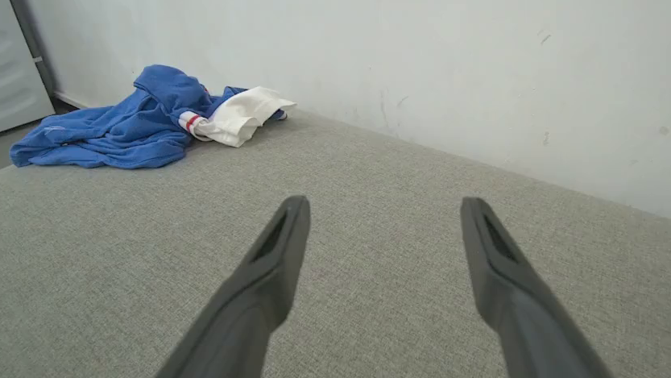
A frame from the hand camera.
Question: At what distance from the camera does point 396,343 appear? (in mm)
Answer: 227mm

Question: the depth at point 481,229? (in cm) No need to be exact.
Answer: 9cm

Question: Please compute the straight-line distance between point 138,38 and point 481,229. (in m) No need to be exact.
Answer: 1.20m

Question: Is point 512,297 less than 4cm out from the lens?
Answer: nope

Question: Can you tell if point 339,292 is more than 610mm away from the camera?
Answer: nope

